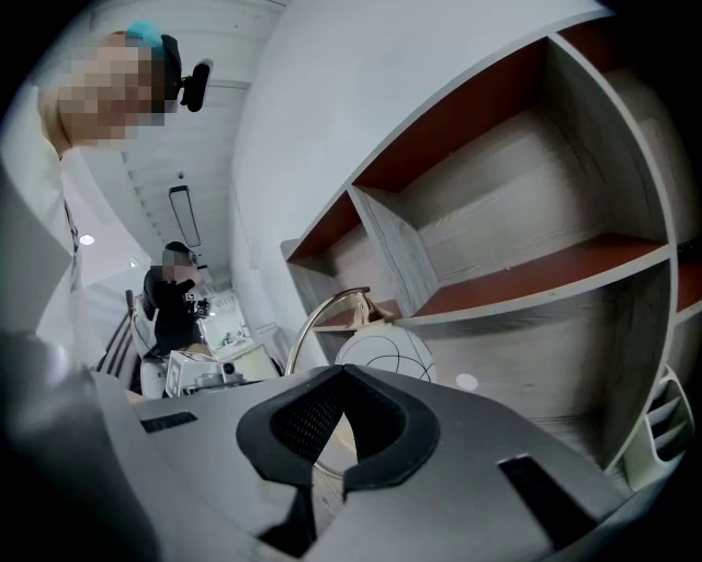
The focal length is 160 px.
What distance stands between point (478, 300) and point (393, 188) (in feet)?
0.79

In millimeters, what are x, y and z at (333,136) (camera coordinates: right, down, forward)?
(-49, -414, 390)

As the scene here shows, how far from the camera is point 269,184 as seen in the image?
73.3cm

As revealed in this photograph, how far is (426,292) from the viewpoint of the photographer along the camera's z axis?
264mm

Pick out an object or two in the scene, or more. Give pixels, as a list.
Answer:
- globe (384,355)
- gold stem (310,322)

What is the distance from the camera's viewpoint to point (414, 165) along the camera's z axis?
0.752 feet

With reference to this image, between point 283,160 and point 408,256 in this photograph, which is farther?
point 283,160

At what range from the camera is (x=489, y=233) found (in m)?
0.22

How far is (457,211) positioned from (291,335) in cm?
117.2

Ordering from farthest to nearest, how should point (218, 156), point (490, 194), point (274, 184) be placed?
point (218, 156) → point (274, 184) → point (490, 194)

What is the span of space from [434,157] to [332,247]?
367 millimetres

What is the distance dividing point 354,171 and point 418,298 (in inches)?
8.23

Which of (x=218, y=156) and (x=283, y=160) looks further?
(x=218, y=156)

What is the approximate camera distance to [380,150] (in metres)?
0.17

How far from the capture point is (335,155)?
40.8 centimetres

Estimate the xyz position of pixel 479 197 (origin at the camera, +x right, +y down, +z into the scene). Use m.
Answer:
(0.214, -0.138, 0.217)

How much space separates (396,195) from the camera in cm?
30.6

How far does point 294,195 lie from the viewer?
0.59 metres
